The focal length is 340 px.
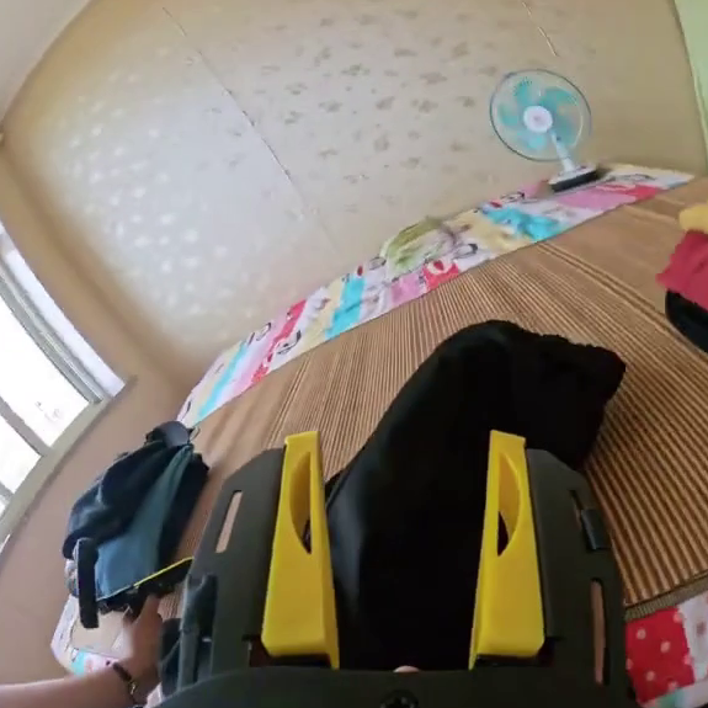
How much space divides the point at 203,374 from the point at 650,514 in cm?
215.4

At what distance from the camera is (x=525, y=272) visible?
66.0 cm

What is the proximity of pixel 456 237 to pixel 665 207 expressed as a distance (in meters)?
0.713

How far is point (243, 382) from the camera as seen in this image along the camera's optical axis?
1.191m

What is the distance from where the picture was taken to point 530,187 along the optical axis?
129.3 cm

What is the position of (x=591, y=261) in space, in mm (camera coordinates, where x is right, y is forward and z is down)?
(434, 556, -200)

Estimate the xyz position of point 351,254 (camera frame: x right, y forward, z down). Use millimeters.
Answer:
(-17, 1609, -465)

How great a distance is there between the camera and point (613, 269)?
49.4 centimetres

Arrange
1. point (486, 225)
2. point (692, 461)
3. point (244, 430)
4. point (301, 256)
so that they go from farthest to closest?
point (301, 256) > point (486, 225) > point (244, 430) > point (692, 461)

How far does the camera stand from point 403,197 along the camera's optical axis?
1.463 meters

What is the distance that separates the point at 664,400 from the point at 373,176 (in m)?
1.461

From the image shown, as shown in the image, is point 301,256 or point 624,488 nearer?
point 624,488

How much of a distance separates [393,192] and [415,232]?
0.943 ft

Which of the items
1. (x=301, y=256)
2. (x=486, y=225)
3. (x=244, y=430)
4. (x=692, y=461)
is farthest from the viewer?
(x=301, y=256)

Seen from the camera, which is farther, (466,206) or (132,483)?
(466,206)

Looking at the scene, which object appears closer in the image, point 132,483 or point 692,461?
point 692,461

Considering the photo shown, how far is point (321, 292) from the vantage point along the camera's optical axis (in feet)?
5.275

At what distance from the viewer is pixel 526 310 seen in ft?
1.752

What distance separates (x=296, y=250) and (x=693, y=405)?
1621 millimetres

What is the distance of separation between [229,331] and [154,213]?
770mm

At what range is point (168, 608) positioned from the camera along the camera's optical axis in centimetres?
40.4

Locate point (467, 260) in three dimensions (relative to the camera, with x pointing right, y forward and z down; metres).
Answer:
(0.304, 0.925, -0.269)

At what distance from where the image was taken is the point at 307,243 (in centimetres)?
161.6
